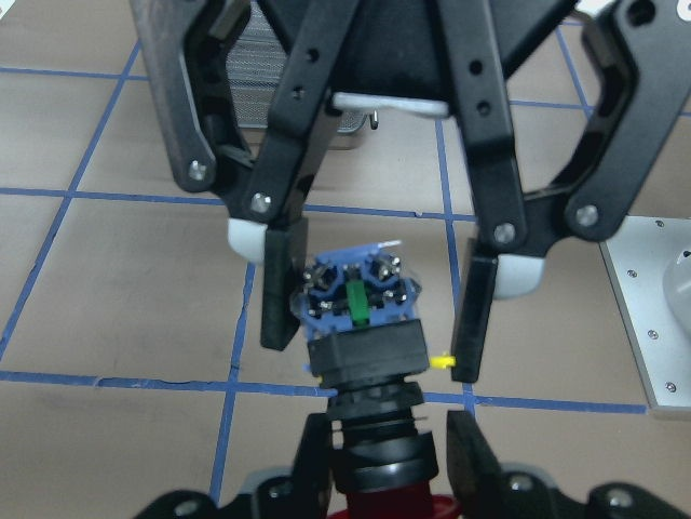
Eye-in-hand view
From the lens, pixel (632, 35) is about 11.2 cm away.
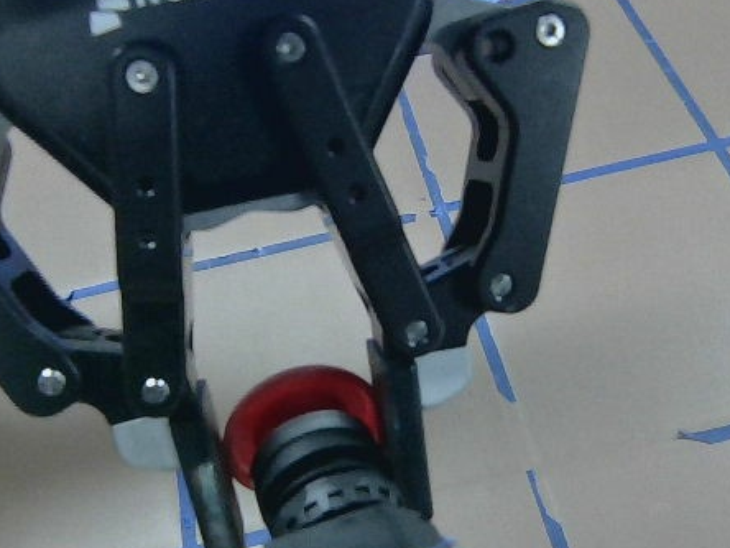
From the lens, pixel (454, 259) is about 16.2 cm away.
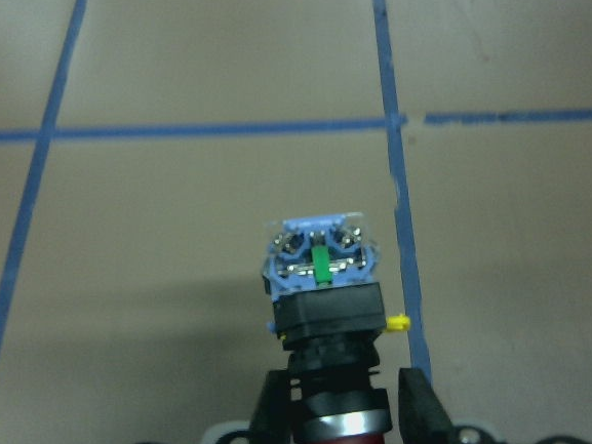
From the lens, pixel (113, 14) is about 38.5 cm away.
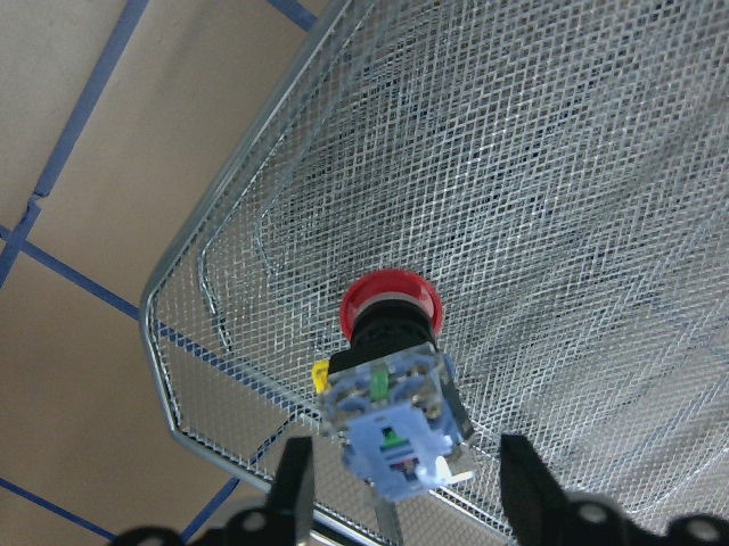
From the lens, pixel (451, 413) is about 15.7 cm away.
